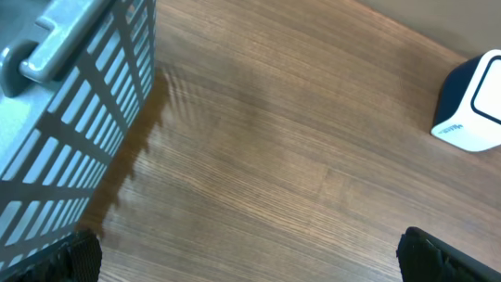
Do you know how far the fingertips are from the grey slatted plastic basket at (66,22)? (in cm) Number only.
10.3
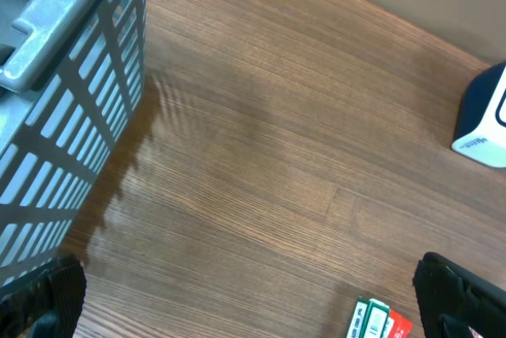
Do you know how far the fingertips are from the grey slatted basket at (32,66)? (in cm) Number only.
9.2
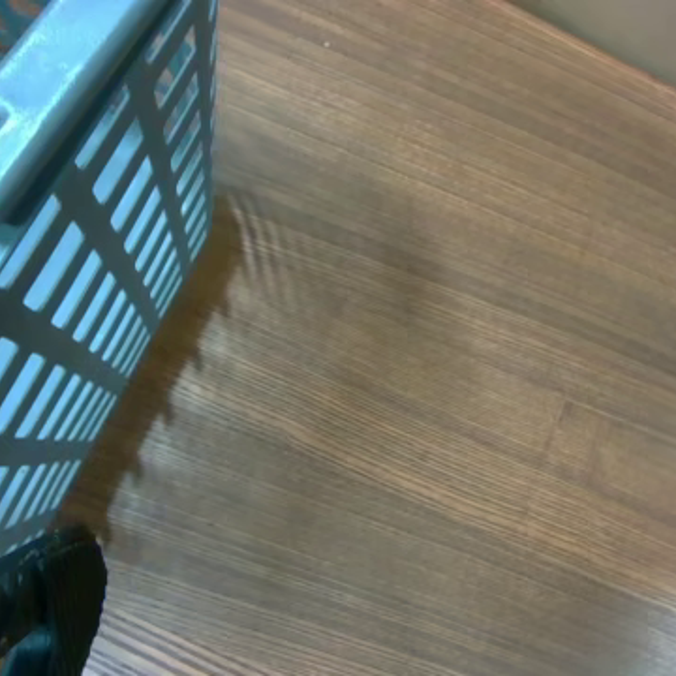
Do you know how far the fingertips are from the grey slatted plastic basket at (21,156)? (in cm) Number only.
9.5
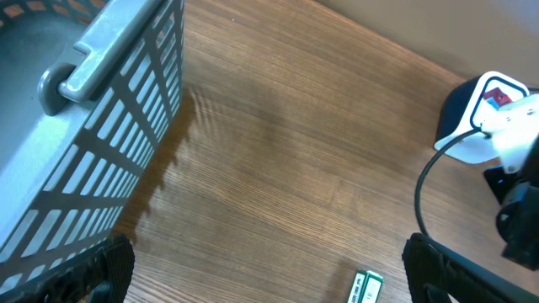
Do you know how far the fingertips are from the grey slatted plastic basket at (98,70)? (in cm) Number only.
9.5
